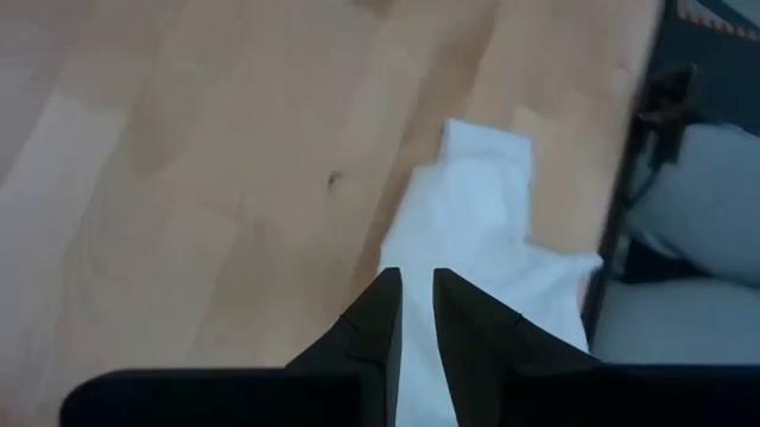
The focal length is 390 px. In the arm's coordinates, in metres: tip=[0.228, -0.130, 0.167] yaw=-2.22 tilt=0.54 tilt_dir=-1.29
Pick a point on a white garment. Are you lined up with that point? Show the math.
White garment: pixel (460, 230)
Going straight down, the gripper lands at: (315, 262)
Gap right in the picture ≈ 0.084 m
Gap up in the picture ≈ 0.021 m
Picture right, in the arm's axes = (cos(yaw), sin(yaw)) = (cos(-2.22), sin(-2.22)) = (-0.605, -0.797)
Picture up, in the arm's axes = (-sin(yaw), cos(yaw)) = (0.797, -0.605)
Move = gap right × picture right + gap up × picture up = 0.084 × (-0.605, -0.797) + 0.021 × (0.797, -0.605) = (-0.034, -0.080) m
New position = tip + move = (0.228, -0.130) + (-0.034, -0.080) = (0.194, -0.210) m
Distance to move = √((-0.034)² + (-0.080)²) = 0.087 m
Lined up (within 0.02 m)? 0.087 ≥ 0.02, so no
